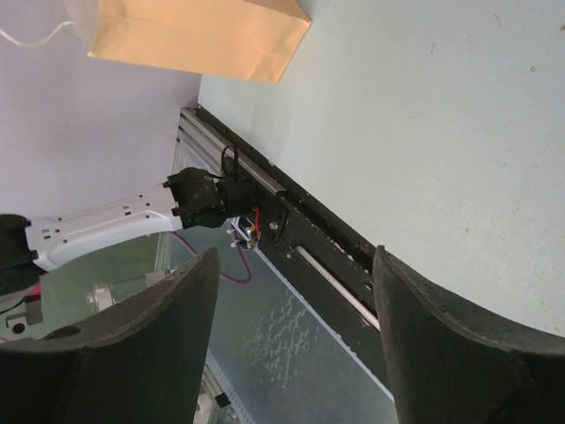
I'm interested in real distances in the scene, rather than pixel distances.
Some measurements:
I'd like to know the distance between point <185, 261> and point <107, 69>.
About 0.447 metres.

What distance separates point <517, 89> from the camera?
About 0.337 metres.

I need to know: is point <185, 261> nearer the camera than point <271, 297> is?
No.

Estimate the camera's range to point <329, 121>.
About 0.522 metres.

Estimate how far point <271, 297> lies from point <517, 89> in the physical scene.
About 0.485 metres.

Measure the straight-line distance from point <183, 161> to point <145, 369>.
About 0.834 metres.

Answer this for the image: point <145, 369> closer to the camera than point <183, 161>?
Yes.

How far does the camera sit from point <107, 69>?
About 0.720 metres.

